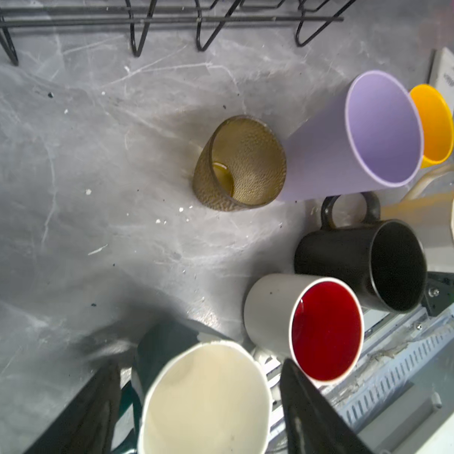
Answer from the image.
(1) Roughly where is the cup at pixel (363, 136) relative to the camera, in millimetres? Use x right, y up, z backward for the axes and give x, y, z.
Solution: 155, 84, -241
